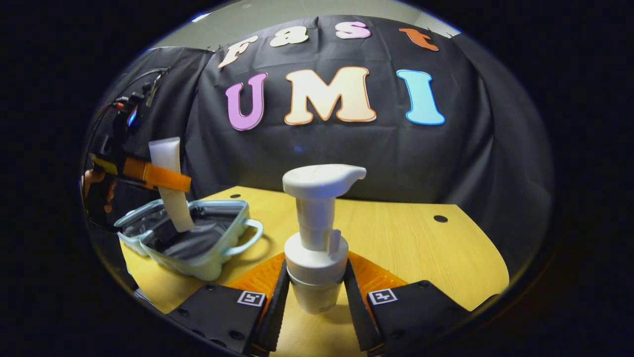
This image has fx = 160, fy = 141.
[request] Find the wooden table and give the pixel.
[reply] (x=421, y=253)
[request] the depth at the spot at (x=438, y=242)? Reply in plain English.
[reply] Judging by eye, the spot at (x=438, y=242) is 31.8 cm from the camera.
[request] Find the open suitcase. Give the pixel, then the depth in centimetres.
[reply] (x=217, y=255), 23.7 cm
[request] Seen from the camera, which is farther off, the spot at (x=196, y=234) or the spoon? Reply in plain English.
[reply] I can't spot any spoon.
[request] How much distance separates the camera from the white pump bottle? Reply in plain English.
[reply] The white pump bottle has a depth from the camera of 8.9 cm.
